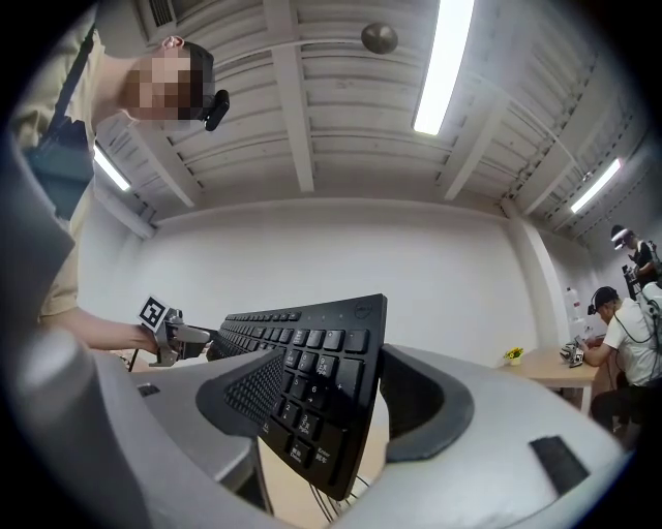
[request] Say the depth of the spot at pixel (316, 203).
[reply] I'd say 165.6 cm.
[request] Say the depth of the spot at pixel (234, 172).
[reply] I'd say 161.5 cm.
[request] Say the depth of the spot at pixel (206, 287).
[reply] I'd say 129.4 cm.
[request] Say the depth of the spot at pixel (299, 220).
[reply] I'd say 159.1 cm.
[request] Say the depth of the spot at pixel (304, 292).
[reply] I'd say 128.8 cm.
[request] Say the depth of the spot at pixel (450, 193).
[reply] I'd say 153.5 cm.
